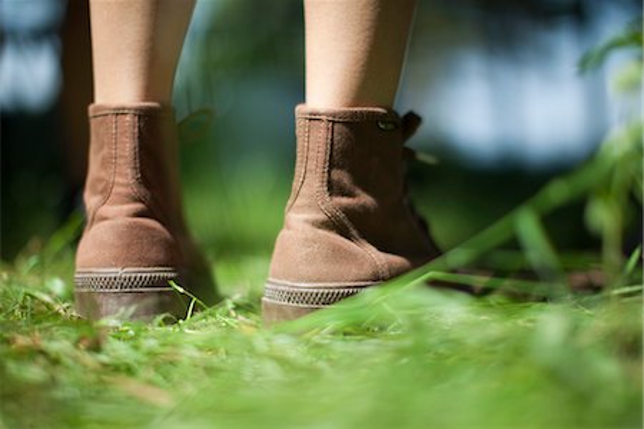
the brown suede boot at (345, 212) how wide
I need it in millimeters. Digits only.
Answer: 102
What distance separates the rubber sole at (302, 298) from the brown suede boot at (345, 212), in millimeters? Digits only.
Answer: 64
